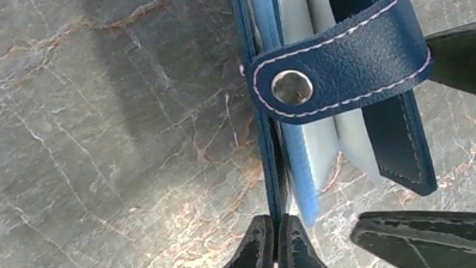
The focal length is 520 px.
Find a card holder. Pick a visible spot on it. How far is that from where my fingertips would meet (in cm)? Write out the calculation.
Where the fingertips would meet: at (276, 228), depth ≈ 14.9 cm
Card holder: at (343, 74), depth ≈ 11.5 cm
Forward = object depth − fingertip depth = 11.5 − 14.9 = -3.4 cm
Right of the fingertips ≈ 1.5 cm
Down from the fingertips ≈ -3.8 cm
Straight-line distance = √(forward² + right² + down²) = √((-3.4)² + 1.5² + (-3.8)²) = 5.3 cm
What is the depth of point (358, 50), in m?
0.11
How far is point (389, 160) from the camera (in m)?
0.15
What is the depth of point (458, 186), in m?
0.27
